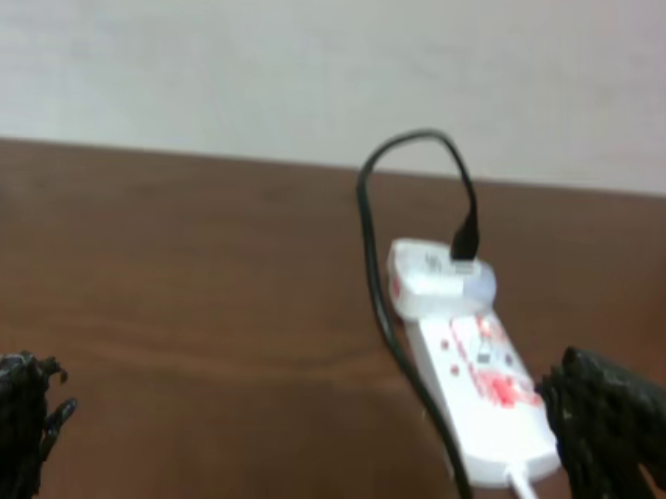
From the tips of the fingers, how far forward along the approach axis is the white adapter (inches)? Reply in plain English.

6.7 inches ahead.

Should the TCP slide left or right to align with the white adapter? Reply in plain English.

Going by the photo, right.

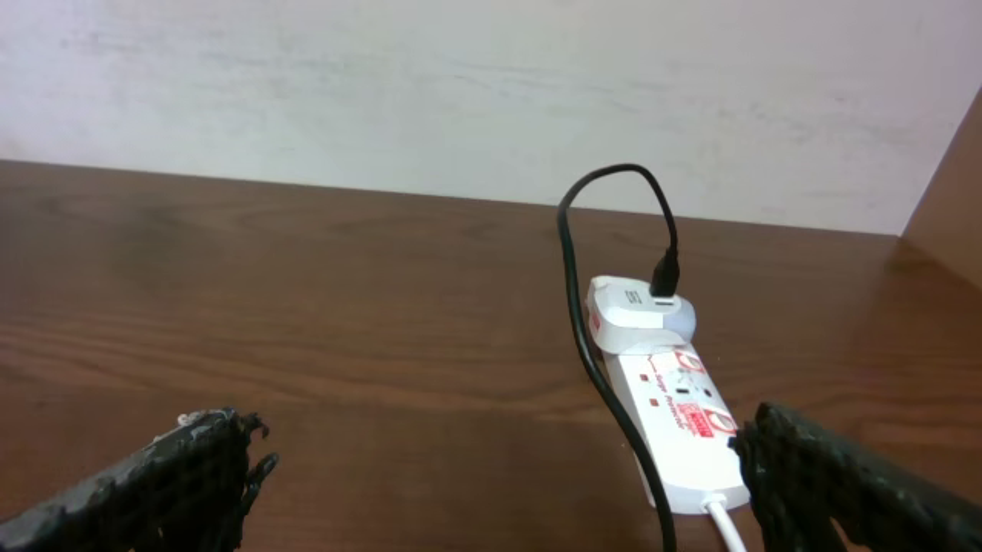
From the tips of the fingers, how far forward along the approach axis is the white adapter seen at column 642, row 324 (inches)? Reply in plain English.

8.8 inches ahead.

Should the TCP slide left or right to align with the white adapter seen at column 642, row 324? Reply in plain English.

Going by the photo, right.

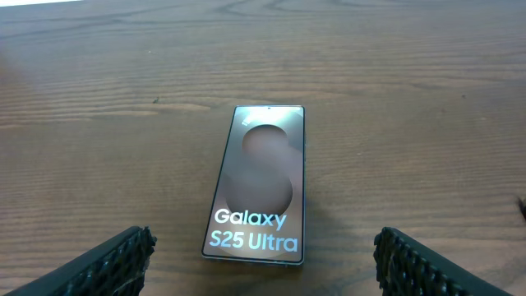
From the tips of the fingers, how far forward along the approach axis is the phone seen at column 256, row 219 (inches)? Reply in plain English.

3.7 inches ahead.

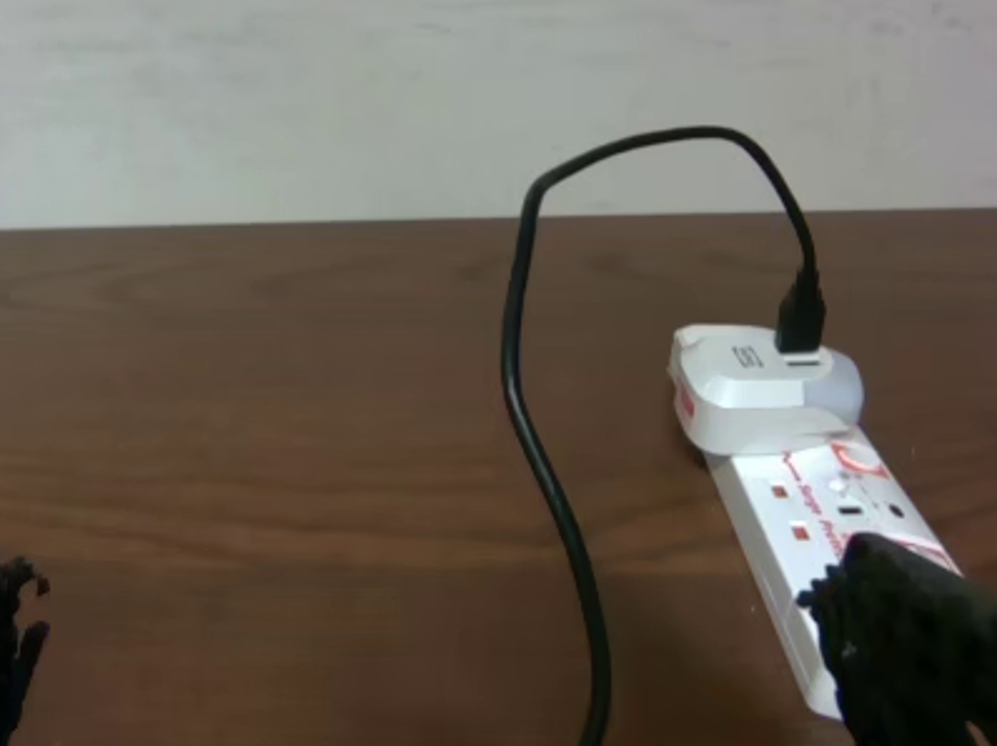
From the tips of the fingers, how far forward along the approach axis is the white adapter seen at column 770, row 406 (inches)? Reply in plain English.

8.4 inches ahead.

